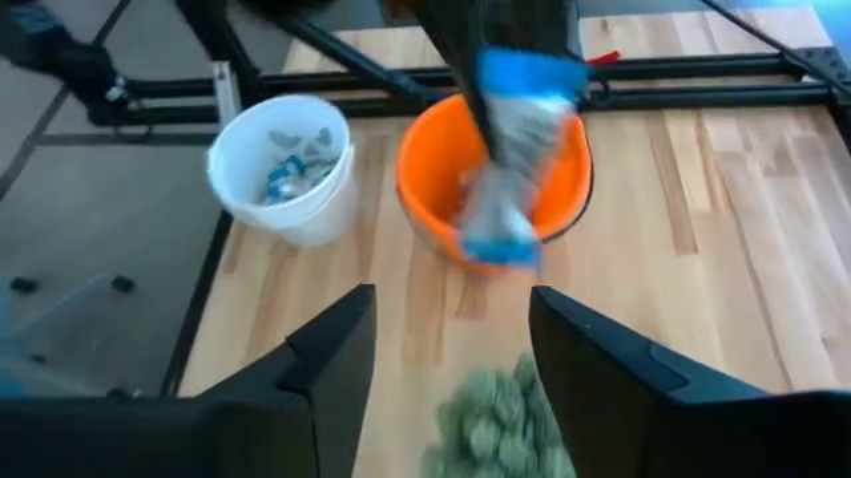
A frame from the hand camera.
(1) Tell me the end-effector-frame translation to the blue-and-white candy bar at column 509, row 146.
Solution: 17 mm right, 34 mm up, 43 mm forward
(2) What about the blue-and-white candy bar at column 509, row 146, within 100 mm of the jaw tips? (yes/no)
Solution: Yes
